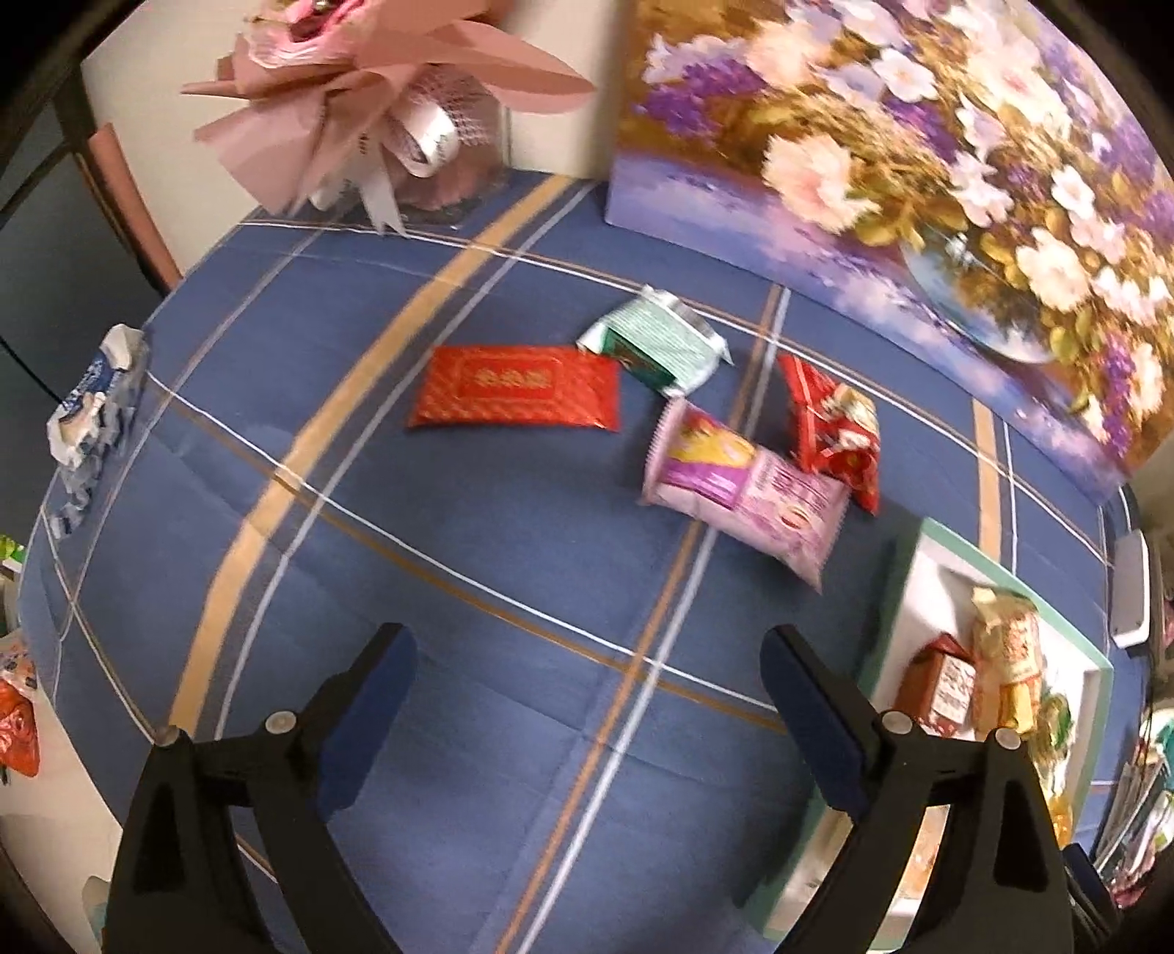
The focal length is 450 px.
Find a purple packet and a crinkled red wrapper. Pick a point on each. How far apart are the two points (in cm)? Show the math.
Purple packet: pixel (703, 472), depth ≈ 20.0 cm
Crinkled red wrapper: pixel (515, 382), depth ≈ 24.8 cm
Difference in the image plane ≈ 10.8 cm
Depth difference = 24.8 - 20.0 = 4.8 cm
Distance = √(difference in the image plane² + depth difference²) = √(10.8² + 4.8²) = 11.8 cm
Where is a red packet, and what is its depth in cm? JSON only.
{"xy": [837, 439], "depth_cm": 19.5}
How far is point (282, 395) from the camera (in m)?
0.258
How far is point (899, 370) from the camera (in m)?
0.278
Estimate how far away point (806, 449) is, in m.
0.198
